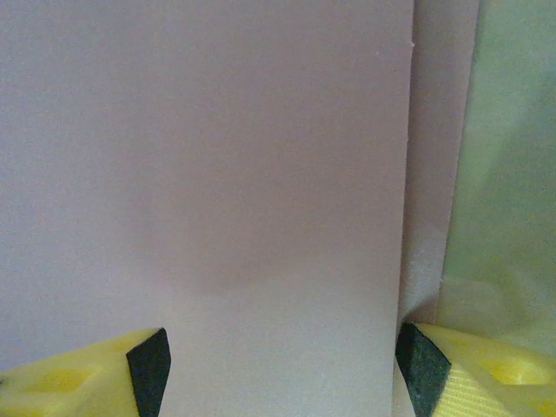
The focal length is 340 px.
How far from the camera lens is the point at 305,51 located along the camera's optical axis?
0.238 ft

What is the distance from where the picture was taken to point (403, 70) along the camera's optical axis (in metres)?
0.066

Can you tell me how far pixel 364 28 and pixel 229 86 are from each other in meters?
0.035

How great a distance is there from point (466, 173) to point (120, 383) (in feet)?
0.266

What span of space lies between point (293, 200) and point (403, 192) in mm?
28

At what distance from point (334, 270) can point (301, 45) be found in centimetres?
5.6

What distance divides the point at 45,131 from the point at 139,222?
53 mm

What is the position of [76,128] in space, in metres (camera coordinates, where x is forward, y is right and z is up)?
(0.120, -0.073, 0.029)

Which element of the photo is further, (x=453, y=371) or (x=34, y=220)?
(x=34, y=220)

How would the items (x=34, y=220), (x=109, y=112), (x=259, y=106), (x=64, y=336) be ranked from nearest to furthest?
(x=259, y=106) < (x=109, y=112) < (x=34, y=220) < (x=64, y=336)

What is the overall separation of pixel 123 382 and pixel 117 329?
112mm

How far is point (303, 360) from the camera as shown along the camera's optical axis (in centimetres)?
11.2

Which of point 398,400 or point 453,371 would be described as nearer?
point 453,371

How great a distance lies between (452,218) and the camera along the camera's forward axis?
7.2cm

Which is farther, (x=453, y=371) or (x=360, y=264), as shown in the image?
(x=360, y=264)

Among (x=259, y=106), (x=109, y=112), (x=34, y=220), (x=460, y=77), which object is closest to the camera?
(x=460, y=77)

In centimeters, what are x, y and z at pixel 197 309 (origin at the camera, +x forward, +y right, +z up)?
(12.8, -3.2, -3.8)

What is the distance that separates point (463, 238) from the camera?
0.073 meters

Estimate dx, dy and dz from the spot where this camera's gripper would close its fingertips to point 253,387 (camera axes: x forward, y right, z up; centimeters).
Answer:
(3.9, -1.2, -3.3)

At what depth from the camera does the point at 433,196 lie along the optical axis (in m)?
0.072

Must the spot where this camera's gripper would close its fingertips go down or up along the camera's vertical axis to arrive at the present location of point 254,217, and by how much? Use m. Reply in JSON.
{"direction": "up", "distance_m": 0.034}

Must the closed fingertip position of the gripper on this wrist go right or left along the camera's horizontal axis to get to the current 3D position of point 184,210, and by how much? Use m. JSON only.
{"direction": "left", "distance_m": 0.033}

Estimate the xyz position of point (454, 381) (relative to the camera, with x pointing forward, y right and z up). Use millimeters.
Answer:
(66, 35, -34)

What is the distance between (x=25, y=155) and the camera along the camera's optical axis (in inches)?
5.63

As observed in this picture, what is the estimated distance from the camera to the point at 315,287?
0.319 ft

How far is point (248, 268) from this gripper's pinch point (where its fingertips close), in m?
0.026

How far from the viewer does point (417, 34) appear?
62mm
